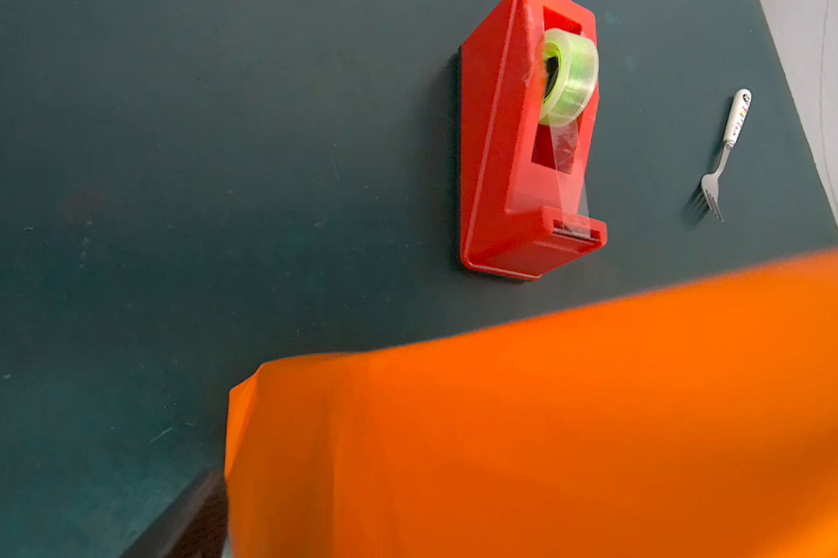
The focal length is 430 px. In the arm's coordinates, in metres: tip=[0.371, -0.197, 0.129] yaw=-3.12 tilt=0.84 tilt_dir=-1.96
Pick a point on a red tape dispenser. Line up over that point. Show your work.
Red tape dispenser: pixel (526, 147)
Going straight down, the gripper lands at: (275, 443)
Offset right in the picture ≈ 0.113 m
Offset up in the picture ≈ 0.140 m
Picture right, in the arm's axes = (cos(yaw), sin(yaw)) = (cos(-3.12), sin(-3.12)) = (-1.000, -0.022)
Picture up, in the arm's axes = (-sin(yaw), cos(yaw)) = (0.022, -1.000)
Move = offset right · picture right + offset up · picture up = 0.113 · (-1.000, -0.022) + 0.140 · (0.022, -1.000) = (-0.110, -0.142) m
Goal = tip + move = (0.371, -0.197) + (-0.110, -0.142) = (0.261, -0.339) m
Length of the move = √((-0.110)² + (-0.142)²) = 0.180 m
Lined up before the move (within 0.02 m)? 0.180 ≥ 0.02, so no
